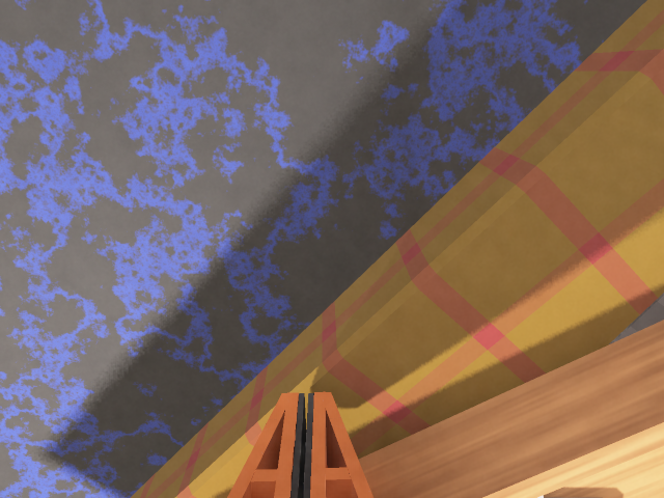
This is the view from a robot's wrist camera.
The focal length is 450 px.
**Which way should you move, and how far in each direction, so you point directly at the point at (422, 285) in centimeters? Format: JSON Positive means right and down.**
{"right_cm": 2.7, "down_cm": -3.4}

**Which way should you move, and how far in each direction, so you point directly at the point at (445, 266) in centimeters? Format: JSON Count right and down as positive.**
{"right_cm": 3.2, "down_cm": -3.9}

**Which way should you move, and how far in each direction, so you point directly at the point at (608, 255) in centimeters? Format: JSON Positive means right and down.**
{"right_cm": 7.0, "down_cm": -4.2}

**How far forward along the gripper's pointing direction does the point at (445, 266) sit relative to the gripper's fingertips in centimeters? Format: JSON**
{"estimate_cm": 0.5}

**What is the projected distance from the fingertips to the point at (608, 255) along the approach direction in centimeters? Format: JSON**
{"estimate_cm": 0.5}

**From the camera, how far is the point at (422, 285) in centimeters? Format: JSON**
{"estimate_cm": 10.5}

